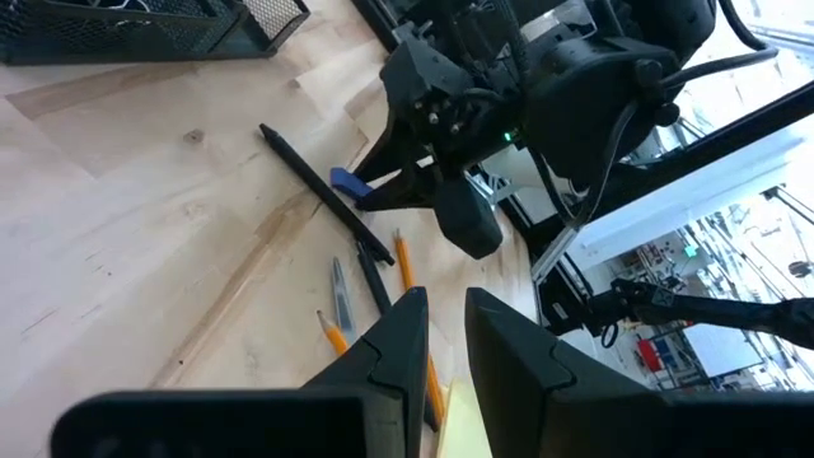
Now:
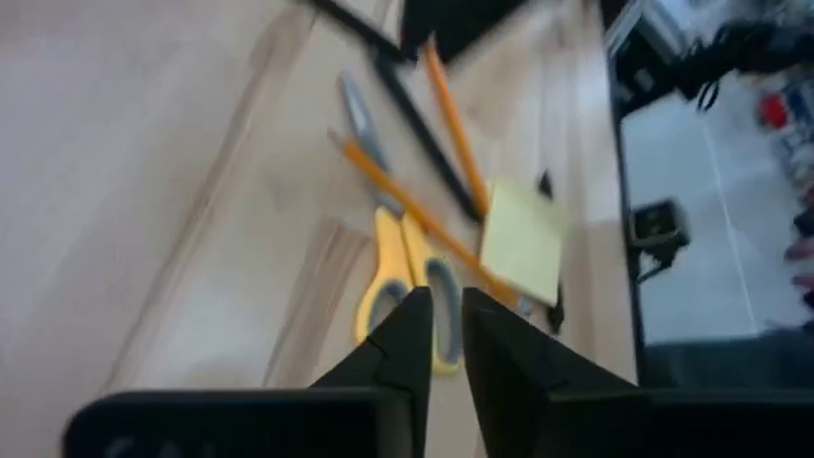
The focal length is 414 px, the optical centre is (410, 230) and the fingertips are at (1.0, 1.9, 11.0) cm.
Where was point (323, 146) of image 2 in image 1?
[311, 323]
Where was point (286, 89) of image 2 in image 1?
[283, 263]
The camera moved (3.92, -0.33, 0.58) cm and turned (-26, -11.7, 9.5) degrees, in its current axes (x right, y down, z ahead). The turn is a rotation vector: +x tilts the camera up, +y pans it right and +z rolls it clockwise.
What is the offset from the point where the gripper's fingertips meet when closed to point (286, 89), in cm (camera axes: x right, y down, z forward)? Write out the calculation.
Same point in image 1: (283, 263)
Lens distortion: small
Corrected for the turn = (283, 263) rotated by (26, 11.7, -9.5) degrees = (359, 85)
Shift in x = 359 - 286 = 73 px
Pixels from centre = 359 - 410 = -51 px
Depth = (focal length × move right - pixels from centre × move ahead) / shift = (414 × 3.92 - (-51) × 0.58) / 73 = (1622.88 - (-29.58)) / 73 = 1652.46 / 73 = 22.6 cm
Right of the camera = (x - centre x) × depth / focal length = (286 - 410) × 22.6 / 414 = -6.8 cm
Down from the camera = (y - centre y) × depth / focal length = (89 - 230) × 22.6 / 414 = -7.7 cm
Offset = (right, down, depth) - fingertips = (-6.8, -7.7, 22.6) - (1.0, 1.9, 11.0) = (-7.8, -9.6, 11.6) cm
Between the fingers? no
